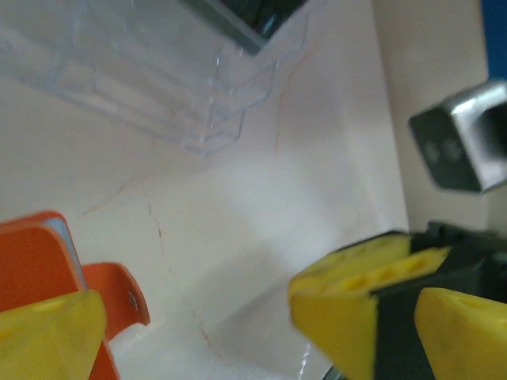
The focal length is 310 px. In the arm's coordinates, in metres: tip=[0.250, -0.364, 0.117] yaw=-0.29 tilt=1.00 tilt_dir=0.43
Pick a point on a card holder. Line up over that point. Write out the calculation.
Card holder: at (32, 265)
Going straight down, the gripper lands at: (113, 278)
Error right in the picture ≈ -0.038 m
Error up in the picture ≈ 0.009 m
Picture right, in the arm's axes = (cos(yaw), sin(yaw)) = (cos(-0.29), sin(-0.29)) = (0.958, -0.286)
Picture up, in the arm's axes = (-sin(yaw), cos(yaw)) = (0.286, 0.958)
Move = error right × picture right + error up × picture up = -0.038 × (0.958, -0.286) + 0.009 × (0.286, 0.958) = (-0.034, 0.019) m
Goal = tip + move = (0.250, -0.364) + (-0.034, 0.019) = (0.216, -0.345) m
Length of the move = √((-0.034)² + 0.019²) = 0.039 m
Already lined up (within 0.02 m)? 0.039 ≥ 0.02, so no
